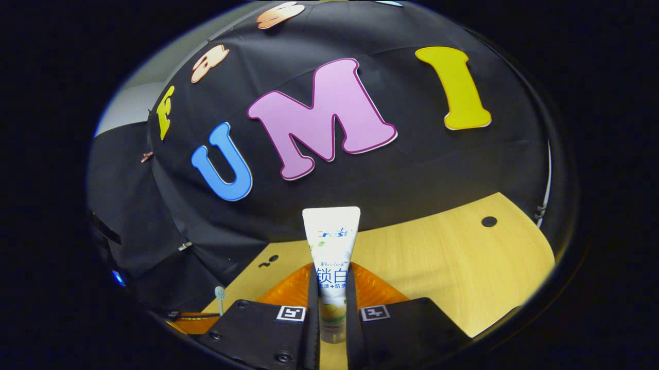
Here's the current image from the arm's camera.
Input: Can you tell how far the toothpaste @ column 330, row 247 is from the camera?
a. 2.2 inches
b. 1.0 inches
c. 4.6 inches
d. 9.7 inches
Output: c
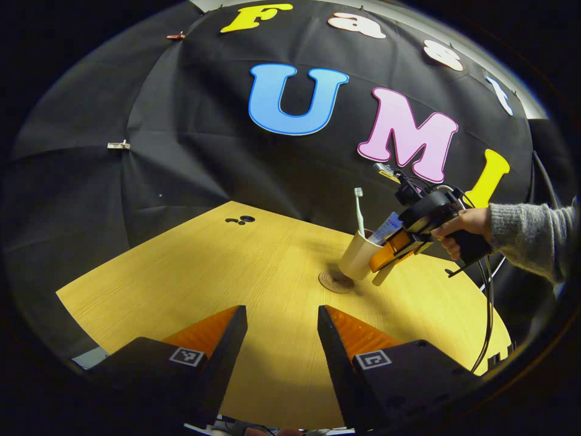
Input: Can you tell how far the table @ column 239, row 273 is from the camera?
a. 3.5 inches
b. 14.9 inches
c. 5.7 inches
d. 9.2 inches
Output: b
